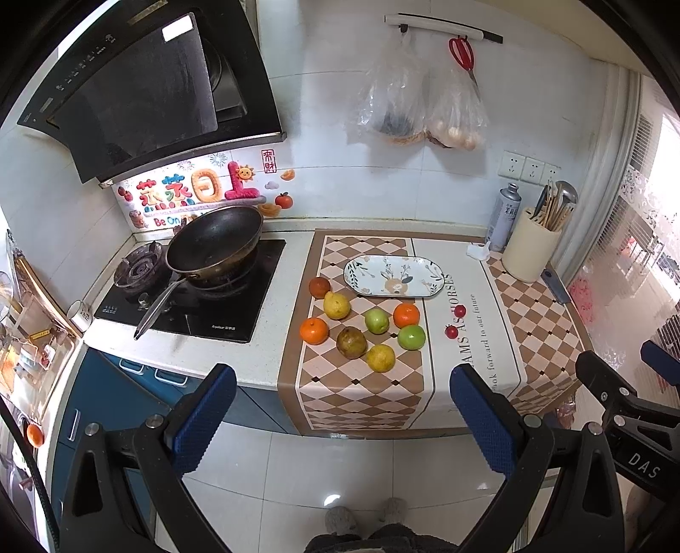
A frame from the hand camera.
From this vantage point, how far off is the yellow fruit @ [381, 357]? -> 19.7 in, roughly.
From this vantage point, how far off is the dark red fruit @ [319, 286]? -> 25.1 in, roughly.
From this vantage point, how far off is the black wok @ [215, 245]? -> 29.2 in, roughly.
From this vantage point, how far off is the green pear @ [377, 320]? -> 22.1 in, roughly.
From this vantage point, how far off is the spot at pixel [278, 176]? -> 29.6 in, roughly.
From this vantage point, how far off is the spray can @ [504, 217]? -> 27.4 in, roughly.
